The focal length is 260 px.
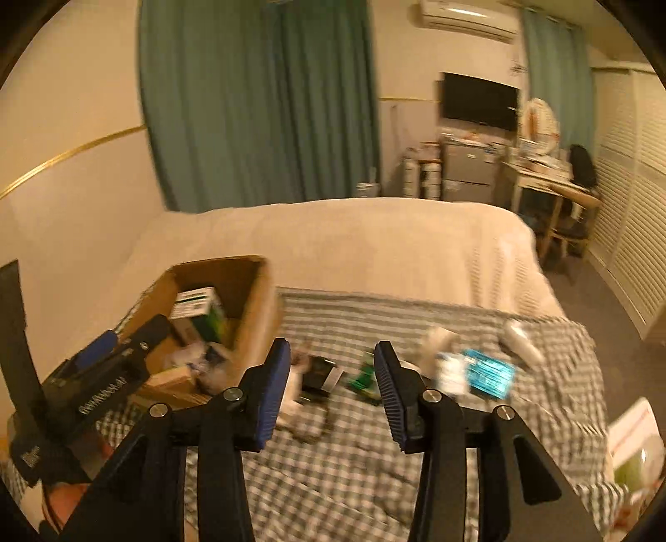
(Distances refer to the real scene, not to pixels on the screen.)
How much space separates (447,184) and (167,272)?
6.268 feet

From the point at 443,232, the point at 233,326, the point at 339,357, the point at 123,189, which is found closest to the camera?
the point at 339,357

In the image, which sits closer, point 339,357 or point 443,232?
point 339,357

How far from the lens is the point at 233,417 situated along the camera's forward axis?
0.223ft

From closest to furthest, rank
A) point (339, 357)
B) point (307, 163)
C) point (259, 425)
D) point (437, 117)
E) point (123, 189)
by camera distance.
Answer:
point (259, 425) < point (339, 357) < point (123, 189) < point (437, 117) < point (307, 163)

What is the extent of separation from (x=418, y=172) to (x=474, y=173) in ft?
1.505

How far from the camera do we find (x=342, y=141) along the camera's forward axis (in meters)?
2.129

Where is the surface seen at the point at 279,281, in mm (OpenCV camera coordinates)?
(-122, 4, 570)

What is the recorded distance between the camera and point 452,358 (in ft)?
1.170

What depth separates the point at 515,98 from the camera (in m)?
1.343

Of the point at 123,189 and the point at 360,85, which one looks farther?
the point at 360,85

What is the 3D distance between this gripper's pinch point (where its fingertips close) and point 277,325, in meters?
0.300

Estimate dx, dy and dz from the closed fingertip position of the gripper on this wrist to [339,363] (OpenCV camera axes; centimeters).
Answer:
(1.0, 10.1, 27.9)

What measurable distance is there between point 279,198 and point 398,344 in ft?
6.829

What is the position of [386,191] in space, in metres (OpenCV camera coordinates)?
(0.490, -0.816, 2.249)

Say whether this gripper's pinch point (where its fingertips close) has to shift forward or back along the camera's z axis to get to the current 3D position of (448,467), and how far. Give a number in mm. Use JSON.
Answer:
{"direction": "back", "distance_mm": 82}

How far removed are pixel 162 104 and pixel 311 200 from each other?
1820 mm

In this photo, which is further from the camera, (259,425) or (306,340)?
(306,340)

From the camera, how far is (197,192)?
1226mm

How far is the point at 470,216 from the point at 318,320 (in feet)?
1.669

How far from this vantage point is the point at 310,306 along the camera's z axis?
0.515 m

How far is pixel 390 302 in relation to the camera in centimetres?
48.2

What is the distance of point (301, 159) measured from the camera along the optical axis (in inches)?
89.89

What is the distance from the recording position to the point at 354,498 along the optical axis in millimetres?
235

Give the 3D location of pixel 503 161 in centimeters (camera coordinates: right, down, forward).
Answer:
(146.7, -101.4, 168.3)

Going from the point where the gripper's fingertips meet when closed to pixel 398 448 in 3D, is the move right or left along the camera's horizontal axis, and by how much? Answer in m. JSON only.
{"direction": "right", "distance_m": 0.086}

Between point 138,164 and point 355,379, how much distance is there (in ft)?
3.804
